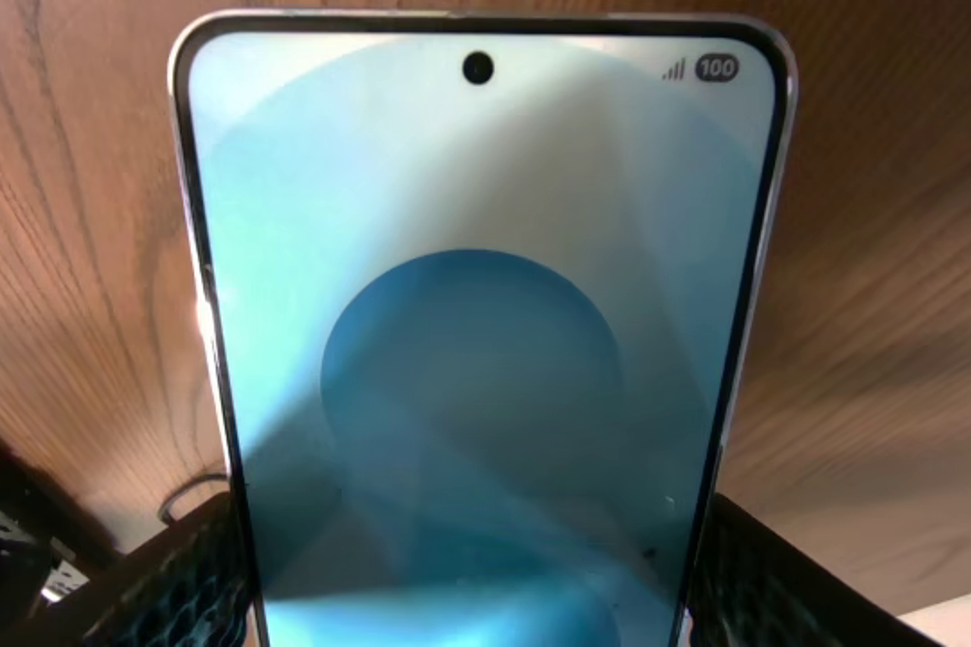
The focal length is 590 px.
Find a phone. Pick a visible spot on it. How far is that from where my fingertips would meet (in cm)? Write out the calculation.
Where the fingertips would meet: at (455, 531), depth ~ 9.5 cm
Phone: at (479, 186), depth ~ 7.2 cm
Ahead = object depth - fingertip depth = 7.2 - 9.5 = -2.3 cm
Right of the fingertips ~ 0.3 cm
Down from the fingertips ~ -5.1 cm
Total distance = sqrt(ahead**2 + right**2 + down**2) = sqrt((-2.3)**2 + 0.3**2 + (-5.1)**2) = 5.6 cm
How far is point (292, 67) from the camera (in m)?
0.068
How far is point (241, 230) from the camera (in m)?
0.074
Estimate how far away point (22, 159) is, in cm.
18.7
